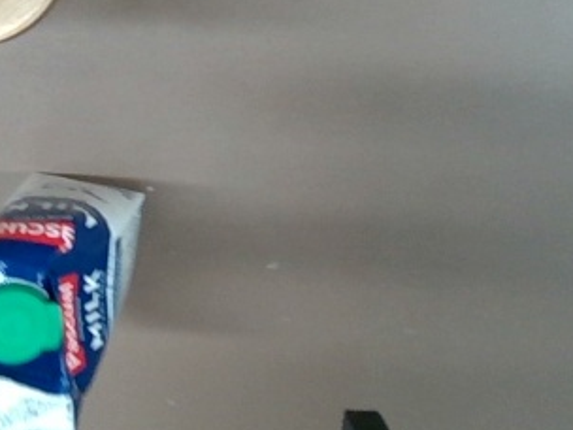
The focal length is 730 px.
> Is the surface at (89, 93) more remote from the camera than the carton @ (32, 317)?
Yes.
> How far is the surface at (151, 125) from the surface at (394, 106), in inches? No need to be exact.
Close to 6 in.
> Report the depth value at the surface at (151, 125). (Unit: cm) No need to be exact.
It's 46 cm away.
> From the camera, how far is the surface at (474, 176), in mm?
That's 495 mm.
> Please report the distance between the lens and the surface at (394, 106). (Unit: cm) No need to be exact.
Approximately 48 cm.
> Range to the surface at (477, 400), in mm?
The camera is 536 mm from the surface at (477, 400).
